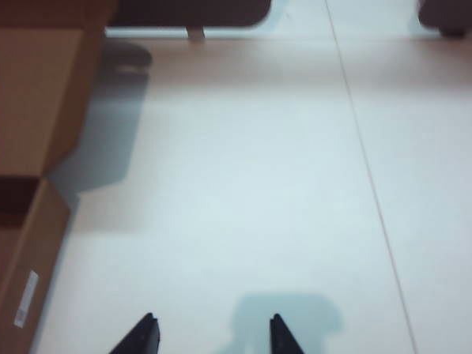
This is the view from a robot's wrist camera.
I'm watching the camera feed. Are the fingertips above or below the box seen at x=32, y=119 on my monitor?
below

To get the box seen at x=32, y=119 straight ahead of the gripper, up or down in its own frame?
down

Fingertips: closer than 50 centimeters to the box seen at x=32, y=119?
yep

